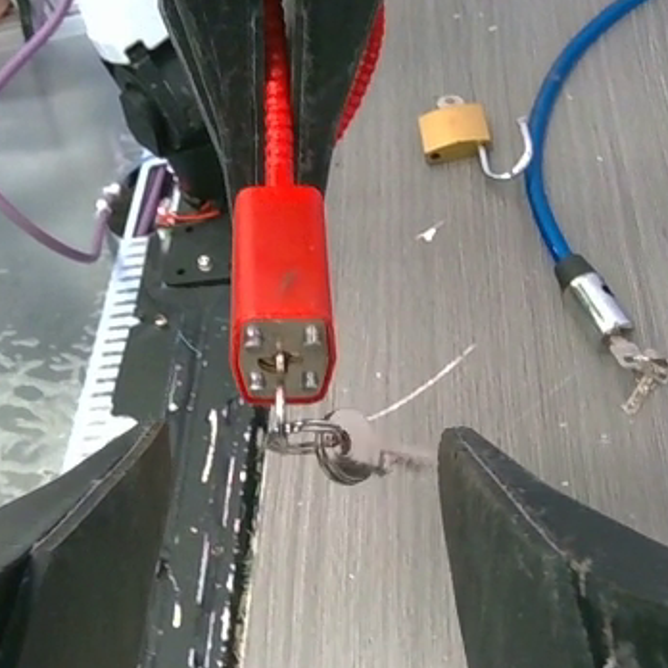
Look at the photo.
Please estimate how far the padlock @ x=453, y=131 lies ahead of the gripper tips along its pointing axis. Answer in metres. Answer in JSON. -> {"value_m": 0.383}
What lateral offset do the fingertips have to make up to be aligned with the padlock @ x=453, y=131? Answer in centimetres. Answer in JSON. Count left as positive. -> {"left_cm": -10.2}
